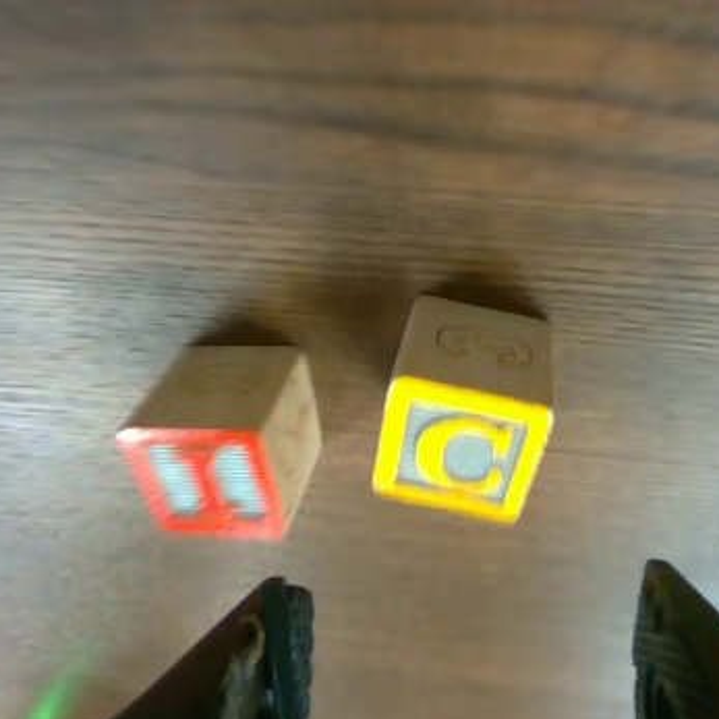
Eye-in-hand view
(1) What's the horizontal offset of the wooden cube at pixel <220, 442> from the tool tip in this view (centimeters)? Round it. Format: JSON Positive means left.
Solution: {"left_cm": 4}
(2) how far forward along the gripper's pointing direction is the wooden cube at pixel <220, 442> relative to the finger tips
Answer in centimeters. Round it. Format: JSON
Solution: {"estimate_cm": 4}
